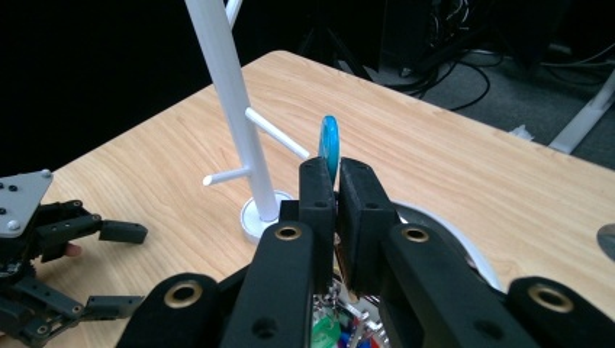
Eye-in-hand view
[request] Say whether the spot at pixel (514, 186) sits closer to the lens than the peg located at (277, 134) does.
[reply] no
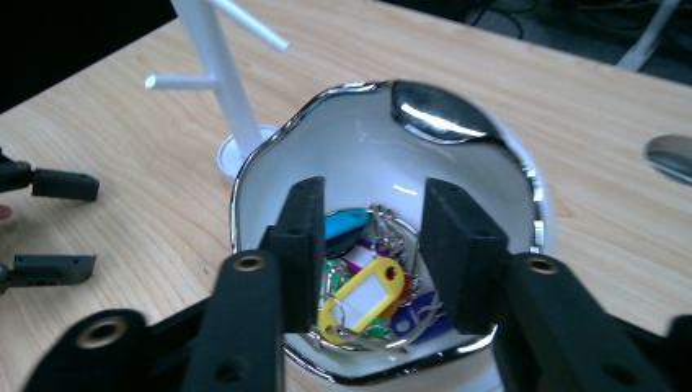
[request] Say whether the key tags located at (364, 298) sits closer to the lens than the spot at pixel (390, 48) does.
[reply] yes
